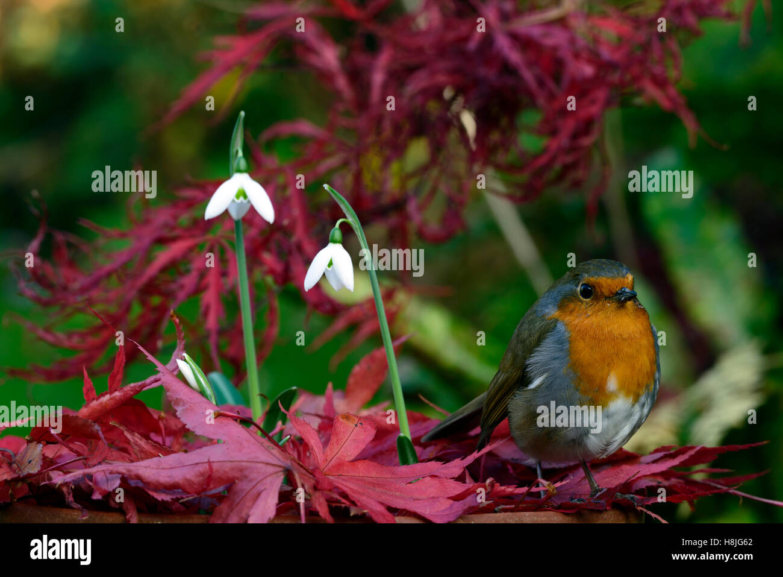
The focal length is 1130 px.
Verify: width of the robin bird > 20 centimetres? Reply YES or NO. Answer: NO
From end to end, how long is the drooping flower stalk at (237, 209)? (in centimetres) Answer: 12.6 centimetres
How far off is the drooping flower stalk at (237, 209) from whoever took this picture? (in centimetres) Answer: 47.6 centimetres
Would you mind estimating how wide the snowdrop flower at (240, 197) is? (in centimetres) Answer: 2.5 centimetres
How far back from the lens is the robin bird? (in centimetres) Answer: 49.7 centimetres
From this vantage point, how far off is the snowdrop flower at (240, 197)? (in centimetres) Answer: 46.6 centimetres
